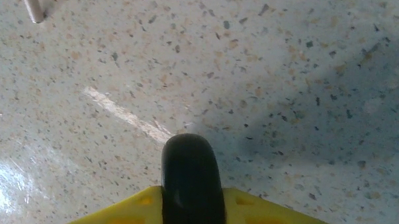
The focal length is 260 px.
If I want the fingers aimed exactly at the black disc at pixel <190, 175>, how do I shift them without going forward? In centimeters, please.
left: 0.2, up: 1.7
